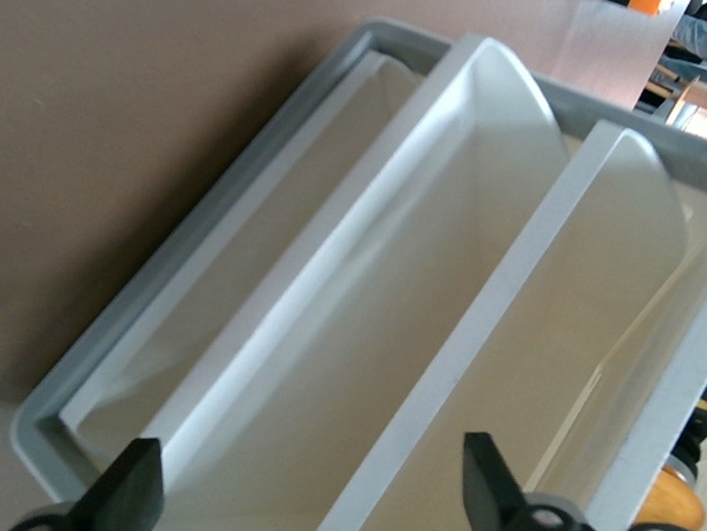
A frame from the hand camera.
[request] Which sits further from the lens, pixel (368,359) or pixel (432,399)?
[reply] Pixel (368,359)
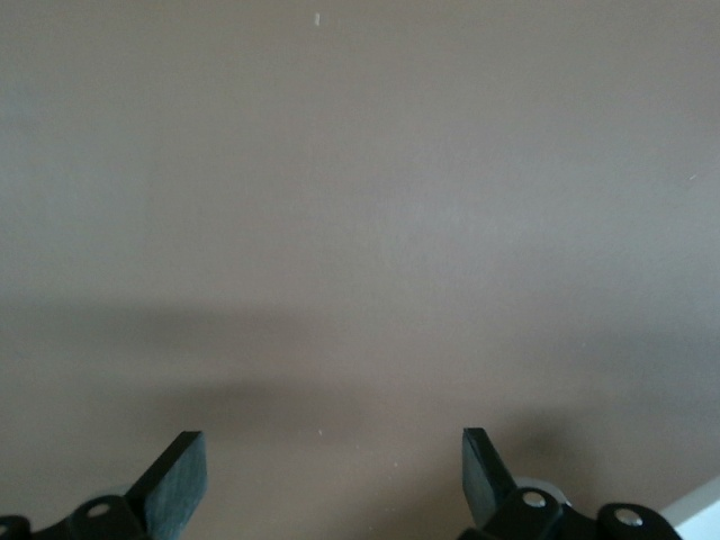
[request] Which sits further from the lens, pixel (118,515) or pixel (170,324)?
[reply] Pixel (170,324)
